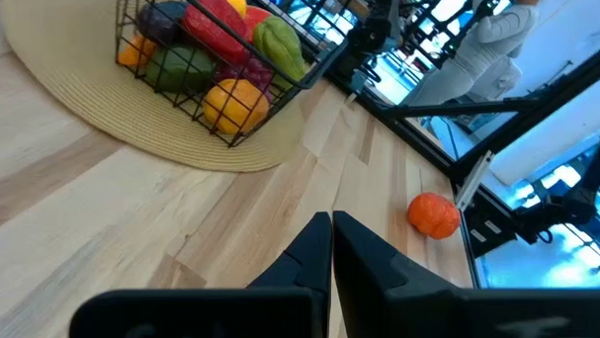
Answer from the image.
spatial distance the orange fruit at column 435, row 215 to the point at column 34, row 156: 48.1 cm.
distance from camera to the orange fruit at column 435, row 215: 48.3 cm.
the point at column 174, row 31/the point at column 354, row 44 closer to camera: The point at column 174, row 31.
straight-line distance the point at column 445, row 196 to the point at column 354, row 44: 37.0 cm.
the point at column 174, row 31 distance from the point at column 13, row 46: 14.1 cm.
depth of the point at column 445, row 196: 67.6 cm.
